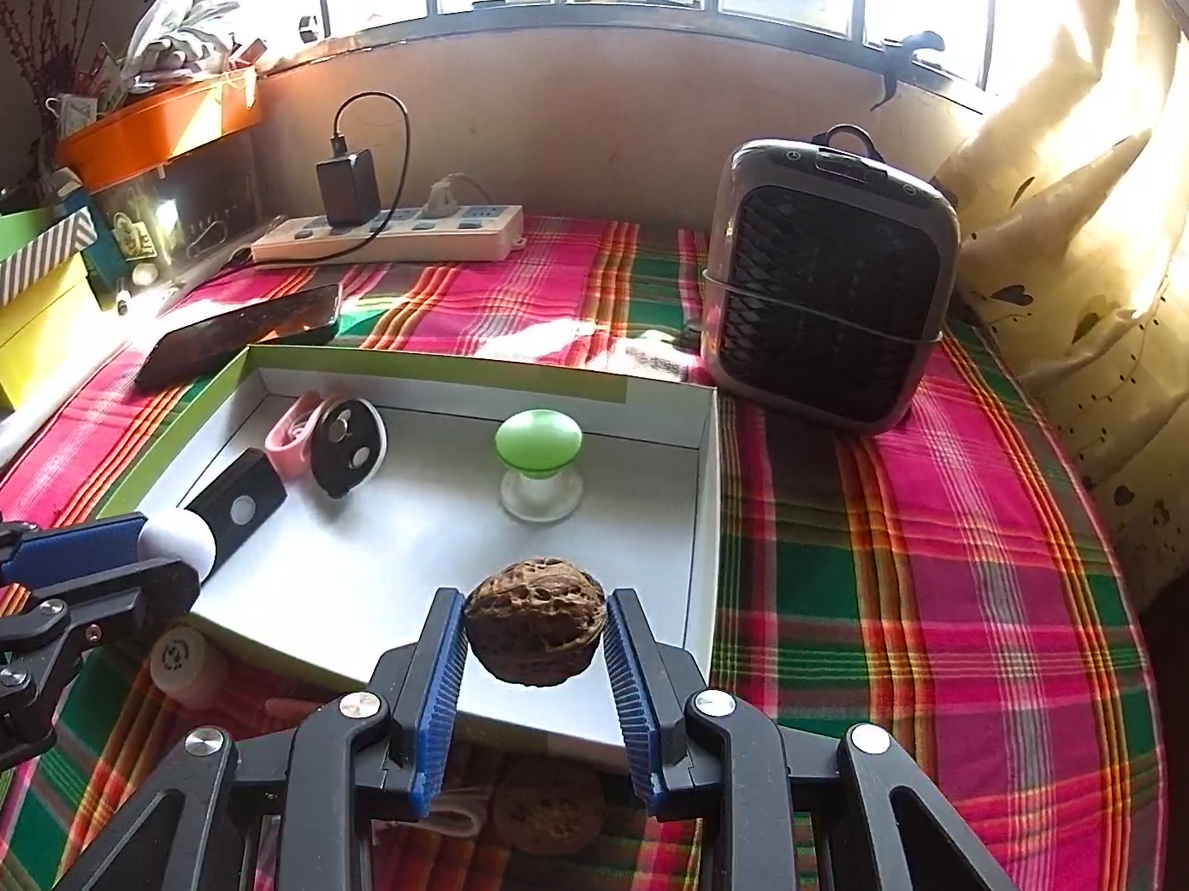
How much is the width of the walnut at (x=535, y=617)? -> Approximately 2.9 cm.
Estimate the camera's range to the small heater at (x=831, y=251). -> Approximately 18.0 cm.
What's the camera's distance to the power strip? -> Approximately 37.4 cm.
